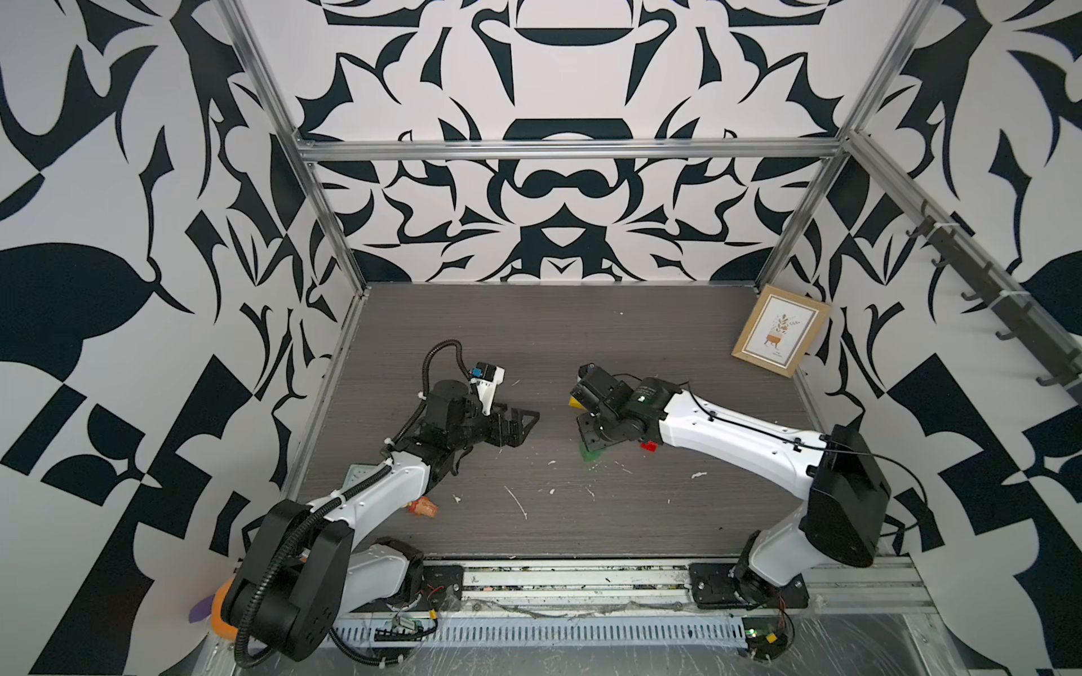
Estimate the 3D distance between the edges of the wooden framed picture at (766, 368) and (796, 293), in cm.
19.1
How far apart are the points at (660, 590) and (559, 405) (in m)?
0.41
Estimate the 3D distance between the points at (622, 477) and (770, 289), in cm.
55.1
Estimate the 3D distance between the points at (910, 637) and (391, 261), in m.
1.36
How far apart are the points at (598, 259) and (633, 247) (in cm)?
10.2
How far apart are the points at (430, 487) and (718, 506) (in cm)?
57.5
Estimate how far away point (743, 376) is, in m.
1.06
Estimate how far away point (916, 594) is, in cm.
75.9
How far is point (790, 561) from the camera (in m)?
0.57
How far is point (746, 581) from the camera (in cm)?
66.2
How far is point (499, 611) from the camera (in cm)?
73.2
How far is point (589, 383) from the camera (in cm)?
63.5
